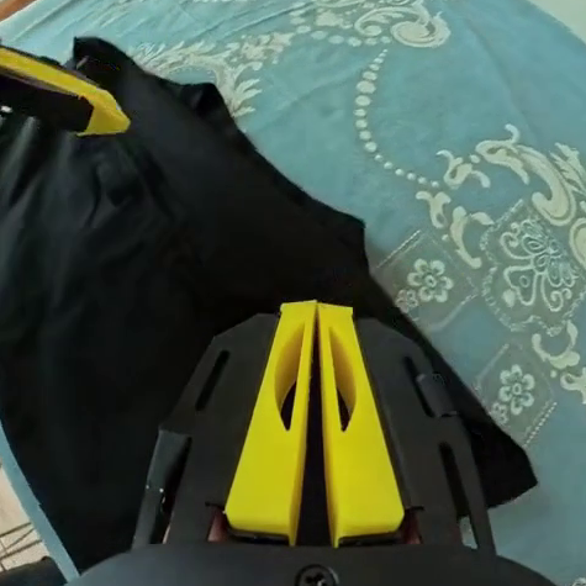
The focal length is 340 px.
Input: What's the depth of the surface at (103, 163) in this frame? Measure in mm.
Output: 324 millimetres.
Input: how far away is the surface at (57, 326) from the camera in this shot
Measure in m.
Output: 0.269 metres.
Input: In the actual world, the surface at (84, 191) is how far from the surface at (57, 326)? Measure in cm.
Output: 14.0 centimetres.
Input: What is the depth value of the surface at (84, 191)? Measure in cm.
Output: 31.4 centimetres.
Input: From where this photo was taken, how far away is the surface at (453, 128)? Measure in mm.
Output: 345 millimetres.
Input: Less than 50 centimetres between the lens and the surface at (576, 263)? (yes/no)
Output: Yes.
